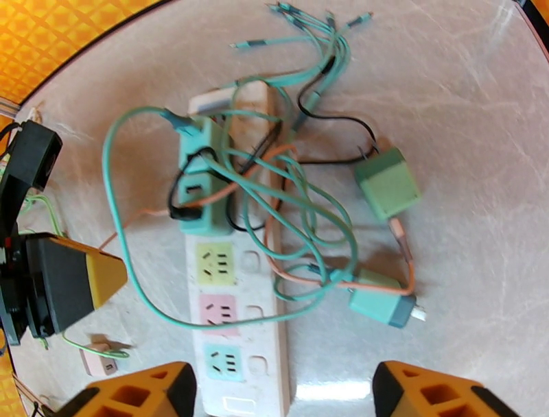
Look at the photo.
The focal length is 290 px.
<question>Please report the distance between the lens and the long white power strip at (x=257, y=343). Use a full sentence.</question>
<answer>The estimated depth of the long white power strip at (x=257, y=343) from the camera is 21.3 cm.</answer>
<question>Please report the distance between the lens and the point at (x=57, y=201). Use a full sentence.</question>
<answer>The estimated depth of the point at (x=57, y=201) from the camera is 33.4 cm.</answer>
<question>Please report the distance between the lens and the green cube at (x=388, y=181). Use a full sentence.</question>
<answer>The estimated depth of the green cube at (x=388, y=181) from the camera is 20.1 cm.</answer>
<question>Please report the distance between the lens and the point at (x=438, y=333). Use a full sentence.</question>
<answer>The estimated depth of the point at (x=438, y=333) from the camera is 20.7 cm.</answer>
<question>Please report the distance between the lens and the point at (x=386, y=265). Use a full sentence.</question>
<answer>The estimated depth of the point at (x=386, y=265) from the camera is 22.3 cm.</answer>
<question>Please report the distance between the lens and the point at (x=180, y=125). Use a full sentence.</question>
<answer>The estimated depth of the point at (x=180, y=125) from the camera is 17.6 cm.</answer>
